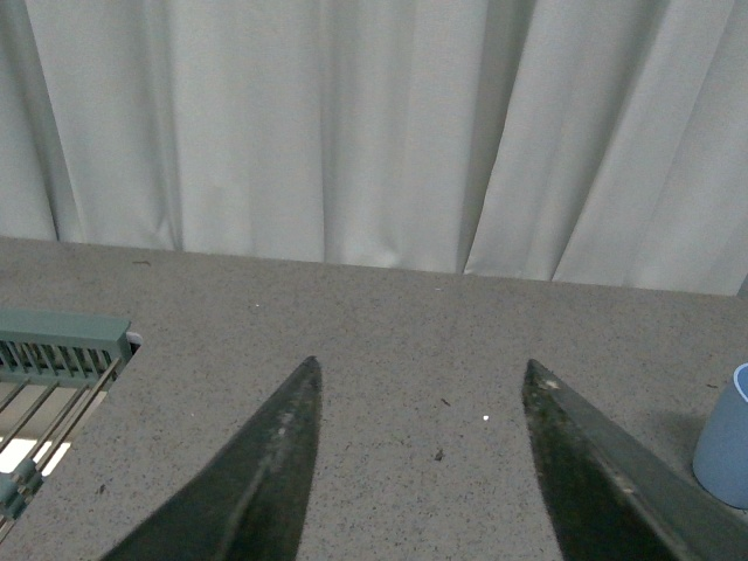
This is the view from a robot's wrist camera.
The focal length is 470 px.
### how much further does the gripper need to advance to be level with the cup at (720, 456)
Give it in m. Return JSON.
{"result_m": 0.178}

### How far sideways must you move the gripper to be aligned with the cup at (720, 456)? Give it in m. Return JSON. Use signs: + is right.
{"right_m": 0.273}

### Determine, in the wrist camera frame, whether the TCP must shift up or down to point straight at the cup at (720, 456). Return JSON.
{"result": "down"}

